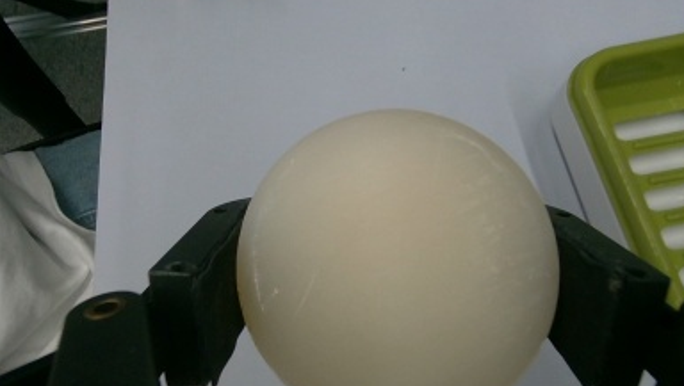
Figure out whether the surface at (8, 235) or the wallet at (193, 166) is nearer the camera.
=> No wallet in view, so I can't say.
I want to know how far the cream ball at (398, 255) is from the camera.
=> ~7.1 cm
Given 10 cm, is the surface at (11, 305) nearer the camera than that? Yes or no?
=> no
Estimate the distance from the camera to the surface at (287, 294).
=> ~7.3 cm
